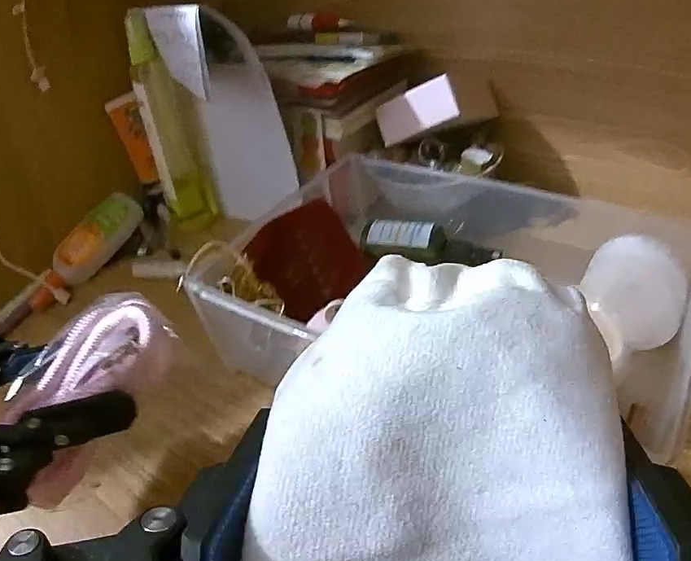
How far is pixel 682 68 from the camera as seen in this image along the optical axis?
0.28 meters

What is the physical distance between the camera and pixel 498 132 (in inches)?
15.94

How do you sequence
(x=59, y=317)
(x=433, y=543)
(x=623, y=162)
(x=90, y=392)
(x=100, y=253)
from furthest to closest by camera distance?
(x=100, y=253) → (x=59, y=317) → (x=623, y=162) → (x=90, y=392) → (x=433, y=543)

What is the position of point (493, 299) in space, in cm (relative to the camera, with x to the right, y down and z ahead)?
(3.3, 0.4, 10.9)

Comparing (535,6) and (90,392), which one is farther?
(535,6)

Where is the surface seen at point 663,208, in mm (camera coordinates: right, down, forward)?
(254, -61, 346)

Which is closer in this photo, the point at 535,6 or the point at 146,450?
the point at 146,450

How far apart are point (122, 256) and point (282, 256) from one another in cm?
25.2

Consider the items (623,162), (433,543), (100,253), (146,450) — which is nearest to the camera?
(433,543)

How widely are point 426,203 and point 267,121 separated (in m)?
0.14

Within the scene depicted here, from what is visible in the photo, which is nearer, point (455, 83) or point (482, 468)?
point (482, 468)

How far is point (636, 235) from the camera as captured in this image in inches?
9.72

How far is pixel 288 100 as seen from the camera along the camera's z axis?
372 millimetres

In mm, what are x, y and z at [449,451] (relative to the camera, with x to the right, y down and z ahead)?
(19, 32, 89)

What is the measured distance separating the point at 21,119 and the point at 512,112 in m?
0.45

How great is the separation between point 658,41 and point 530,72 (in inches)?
4.21

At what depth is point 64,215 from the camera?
1.493 feet

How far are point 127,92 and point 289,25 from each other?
184 millimetres

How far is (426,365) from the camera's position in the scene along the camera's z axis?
0.325ft

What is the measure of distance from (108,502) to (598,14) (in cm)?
46.1

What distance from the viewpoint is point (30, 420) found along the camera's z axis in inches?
6.58

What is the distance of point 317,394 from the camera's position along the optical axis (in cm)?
9.9

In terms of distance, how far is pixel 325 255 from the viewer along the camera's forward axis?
0.32 metres
